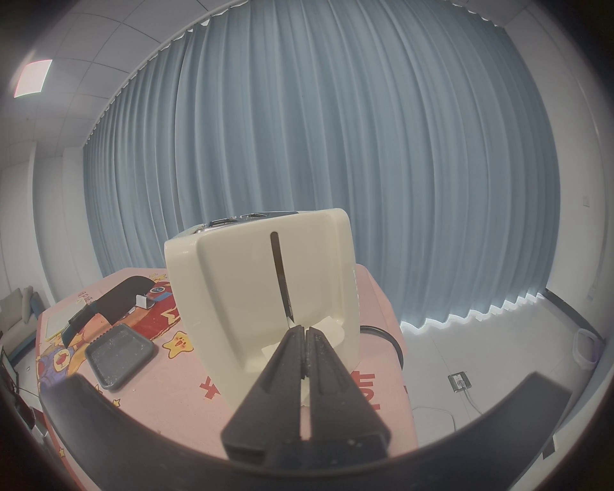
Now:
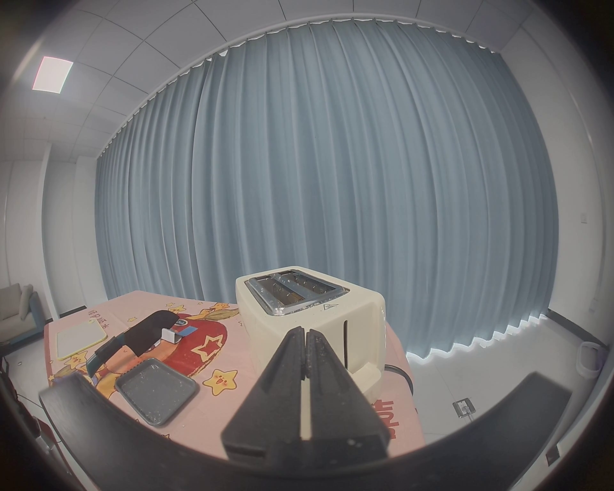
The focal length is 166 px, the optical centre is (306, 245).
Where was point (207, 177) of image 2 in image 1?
[191, 146]
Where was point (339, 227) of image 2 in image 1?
[329, 188]
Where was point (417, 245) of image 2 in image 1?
[413, 208]
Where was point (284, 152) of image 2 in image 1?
[269, 112]
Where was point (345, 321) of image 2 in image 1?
[275, 235]
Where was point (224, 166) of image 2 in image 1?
[207, 133]
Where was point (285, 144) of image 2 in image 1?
[270, 104]
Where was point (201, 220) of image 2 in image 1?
[186, 191]
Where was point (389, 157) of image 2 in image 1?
[383, 115]
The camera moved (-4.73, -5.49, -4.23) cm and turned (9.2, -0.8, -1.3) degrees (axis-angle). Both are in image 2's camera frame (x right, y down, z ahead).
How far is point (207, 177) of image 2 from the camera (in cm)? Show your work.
In image 1: (191, 146)
Lens distortion: too large to triangulate
Depth by eye: about 104.9 cm
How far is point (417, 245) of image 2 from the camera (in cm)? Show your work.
In image 1: (413, 208)
Lens distortion: too large to triangulate
Depth by eye: about 86.8 cm
